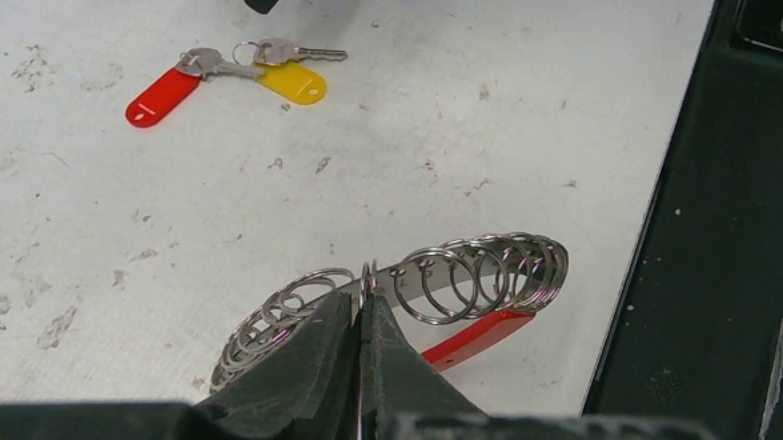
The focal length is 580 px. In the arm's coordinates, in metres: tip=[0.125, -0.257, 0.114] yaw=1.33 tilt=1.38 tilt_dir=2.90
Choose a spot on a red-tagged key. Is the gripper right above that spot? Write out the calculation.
Red-tagged key: at (176, 84)
Spot straight below the gripper: (376, 399)
Error right in the image ≈ -0.115 m
Error up in the image ≈ 0.177 m
Image right, in the arm's axes = (cos(yaw), sin(yaw)) = (cos(1.33), sin(1.33)) = (0.238, 0.971)
Image up, in the arm's axes = (-sin(yaw), cos(yaw)) = (-0.971, 0.238)
Move = error right * image right + error up * image up = -0.115 * (0.238, 0.971) + 0.177 * (-0.971, 0.238) = (-0.199, -0.070) m
New position = tip + move = (0.125, -0.257) + (-0.199, -0.070) = (-0.074, -0.327) m
Distance to move = sqrt((-0.199)^2 + (-0.070)^2) = 0.211 m
Lined up (within 0.02 m)? 0.211 >= 0.02, so no
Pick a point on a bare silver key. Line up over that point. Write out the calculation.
Bare silver key: at (277, 51)
Spot straight below the gripper: (376, 399)
Error right in the image ≈ -0.059 m
Error up in the image ≈ 0.199 m
Image right, in the arm's axes = (cos(yaw), sin(yaw)) = (cos(1.33), sin(1.33)) = (0.238, 0.971)
Image up, in the arm's axes = (-sin(yaw), cos(yaw)) = (-0.971, 0.238)
Move = error right * image right + error up * image up = -0.059 * (0.238, 0.971) + 0.199 * (-0.971, 0.238) = (-0.207, -0.010) m
New position = tip + move = (0.125, -0.257) + (-0.207, -0.010) = (-0.082, -0.267) m
Distance to move = sqrt((-0.207)^2 + (-0.010)^2) = 0.207 m
Already lined up (within 0.02 m)? 0.207 >= 0.02, so no
